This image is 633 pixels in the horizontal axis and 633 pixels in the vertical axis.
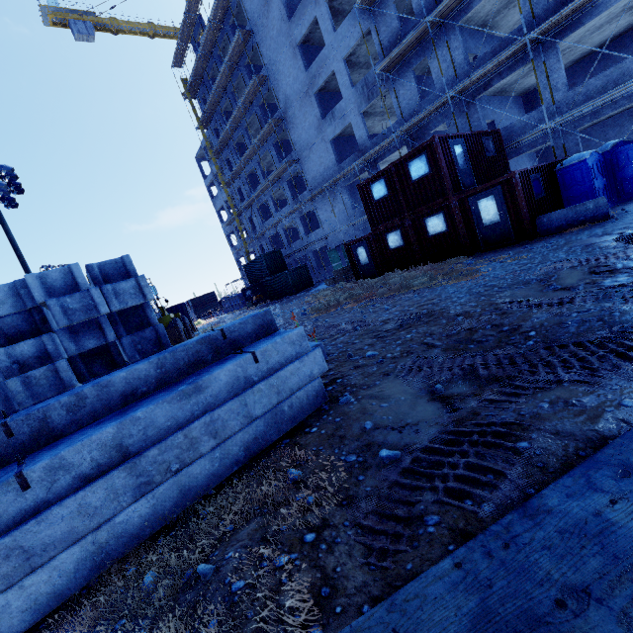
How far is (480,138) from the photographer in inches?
597

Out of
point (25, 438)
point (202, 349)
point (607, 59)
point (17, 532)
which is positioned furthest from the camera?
point (607, 59)

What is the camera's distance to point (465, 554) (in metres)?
1.81

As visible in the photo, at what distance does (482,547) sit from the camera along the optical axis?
1.81m

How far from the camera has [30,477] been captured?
2619 millimetres

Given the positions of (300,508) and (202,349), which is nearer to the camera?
(300,508)

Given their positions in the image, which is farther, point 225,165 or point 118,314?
point 225,165

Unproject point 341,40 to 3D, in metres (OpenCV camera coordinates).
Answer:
(1.86, -20.36, 23.31)

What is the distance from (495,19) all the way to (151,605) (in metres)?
29.3

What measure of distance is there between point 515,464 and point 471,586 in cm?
106

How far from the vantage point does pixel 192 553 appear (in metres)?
2.64

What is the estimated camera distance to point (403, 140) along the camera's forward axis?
22578mm

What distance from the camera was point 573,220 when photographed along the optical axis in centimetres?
1096

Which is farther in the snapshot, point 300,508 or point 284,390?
point 284,390

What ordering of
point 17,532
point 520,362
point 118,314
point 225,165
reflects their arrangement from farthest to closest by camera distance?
point 225,165 > point 118,314 > point 520,362 > point 17,532

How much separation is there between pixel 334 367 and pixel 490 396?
298cm

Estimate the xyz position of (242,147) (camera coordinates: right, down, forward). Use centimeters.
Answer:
(-954, -2183, 4097)

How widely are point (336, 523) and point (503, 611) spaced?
122 cm

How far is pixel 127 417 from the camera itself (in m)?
3.09

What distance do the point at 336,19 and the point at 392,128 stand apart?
13.4m

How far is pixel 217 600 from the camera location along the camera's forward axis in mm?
1962

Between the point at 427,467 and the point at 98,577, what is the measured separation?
120 inches

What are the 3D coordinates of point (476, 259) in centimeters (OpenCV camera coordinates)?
(617, -220, 1223)
